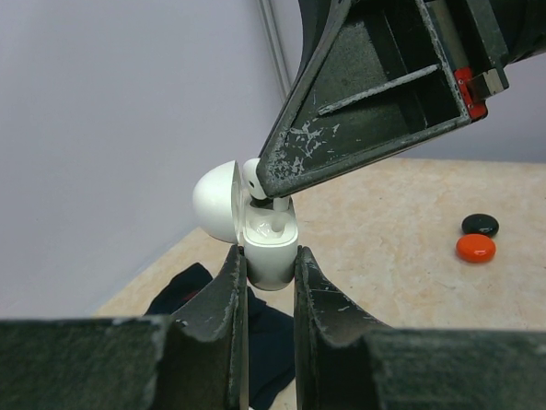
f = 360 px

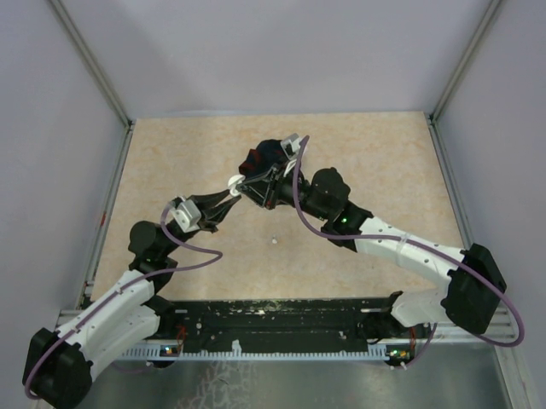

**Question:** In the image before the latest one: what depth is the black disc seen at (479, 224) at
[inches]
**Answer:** The camera sees the black disc seen at (479, 224) at a depth of 20.8 in.

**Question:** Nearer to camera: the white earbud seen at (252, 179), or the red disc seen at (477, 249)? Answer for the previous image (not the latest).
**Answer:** Out of the white earbud seen at (252, 179) and the red disc seen at (477, 249), closest to the camera is the white earbud.

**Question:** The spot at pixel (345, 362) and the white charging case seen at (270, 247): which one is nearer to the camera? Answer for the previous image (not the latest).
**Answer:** Between the white charging case seen at (270, 247) and the spot at pixel (345, 362), the nearer to the camera turns out to be the spot at pixel (345, 362).

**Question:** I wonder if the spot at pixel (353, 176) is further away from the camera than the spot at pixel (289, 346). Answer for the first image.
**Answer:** Yes.

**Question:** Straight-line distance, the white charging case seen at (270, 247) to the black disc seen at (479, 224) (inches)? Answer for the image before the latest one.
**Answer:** The distance of the white charging case seen at (270, 247) from the black disc seen at (479, 224) is about 20.1 in.

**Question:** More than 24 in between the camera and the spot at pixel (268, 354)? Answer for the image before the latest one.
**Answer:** No.

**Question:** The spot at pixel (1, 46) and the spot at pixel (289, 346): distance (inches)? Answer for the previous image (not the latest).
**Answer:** The segment joining the spot at pixel (1, 46) and the spot at pixel (289, 346) has a length of 22.3 in.

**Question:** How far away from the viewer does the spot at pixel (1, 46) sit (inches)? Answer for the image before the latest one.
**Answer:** The camera depth at the spot at pixel (1, 46) is 19.8 in.

